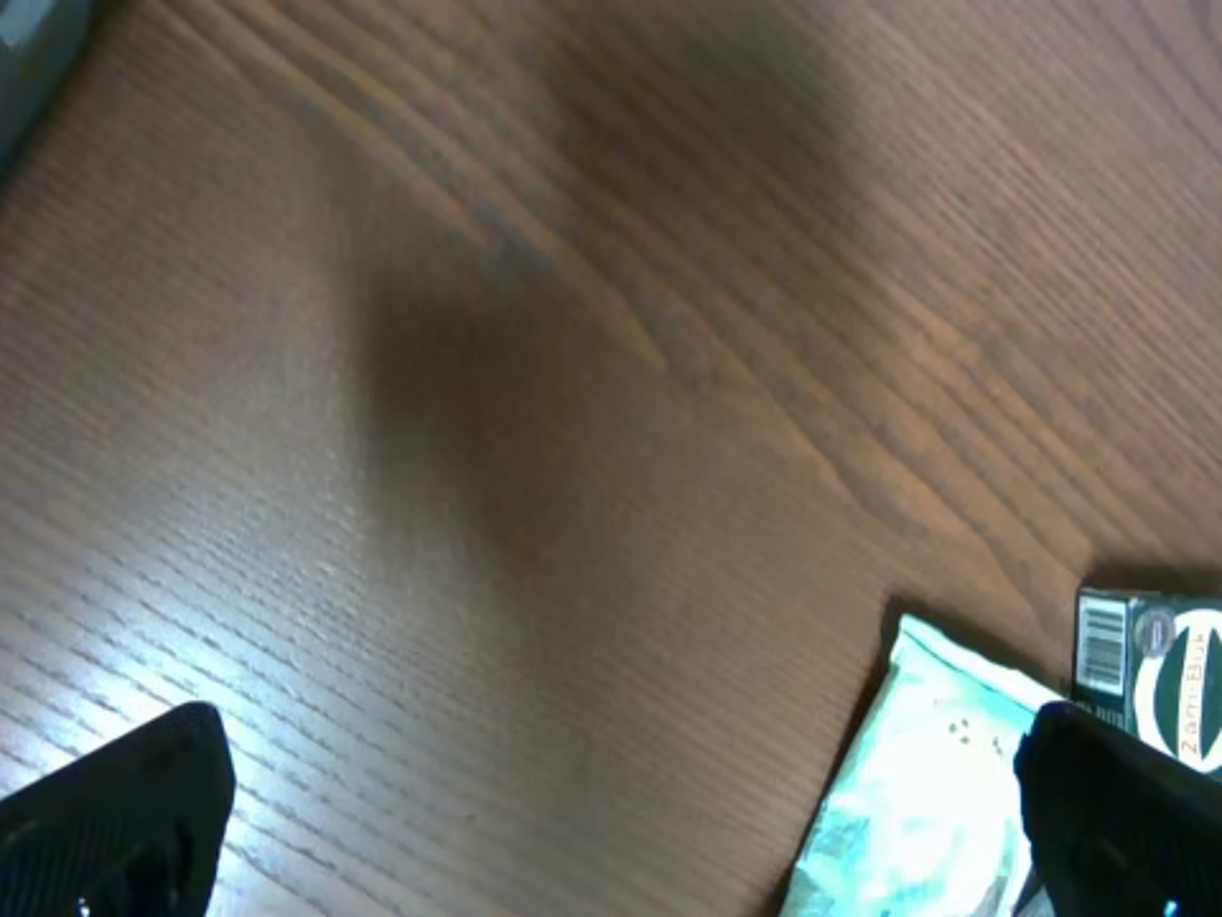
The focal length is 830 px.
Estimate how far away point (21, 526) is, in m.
0.201
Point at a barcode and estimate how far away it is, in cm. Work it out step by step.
Location: (1101, 653)
Edge pixels: (1101, 602), (1101, 689)
Size in the image = 689 − 602 = 87 px
Physical size ≈ 2.9 cm
Distance = focal length × physical size ÷ size in the image = 830 × 2.9 ÷ 87 = 27.7 cm
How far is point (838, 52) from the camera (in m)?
0.263
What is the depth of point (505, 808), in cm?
23.4
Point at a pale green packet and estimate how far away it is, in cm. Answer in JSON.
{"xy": [920, 844], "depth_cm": 24.0}
